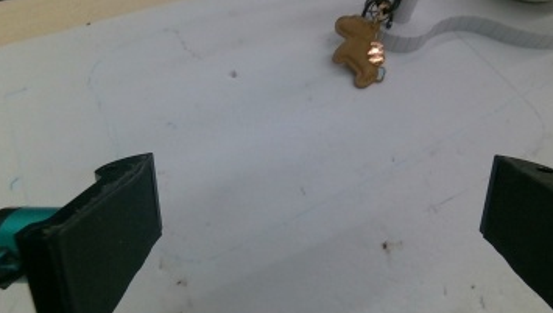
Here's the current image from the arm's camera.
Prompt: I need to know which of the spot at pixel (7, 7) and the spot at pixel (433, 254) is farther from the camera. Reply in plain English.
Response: I'd go with the spot at pixel (7, 7).

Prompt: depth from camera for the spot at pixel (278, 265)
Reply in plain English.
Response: Close to 7.4 in.

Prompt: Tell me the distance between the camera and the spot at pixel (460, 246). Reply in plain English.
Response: It's roughly 7.7 in from the lens.

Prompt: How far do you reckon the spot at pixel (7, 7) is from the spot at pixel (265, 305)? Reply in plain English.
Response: Close to 12.7 in.

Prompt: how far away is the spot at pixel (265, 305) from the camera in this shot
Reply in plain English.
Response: Roughly 7.0 in from the viewpoint.

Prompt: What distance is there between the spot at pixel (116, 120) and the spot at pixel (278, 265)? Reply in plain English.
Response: Somewhere around 5.5 in.

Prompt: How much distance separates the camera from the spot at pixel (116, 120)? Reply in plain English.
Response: Somewhere near 8.8 in.

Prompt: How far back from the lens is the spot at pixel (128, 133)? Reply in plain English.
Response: Roughly 8.7 in.

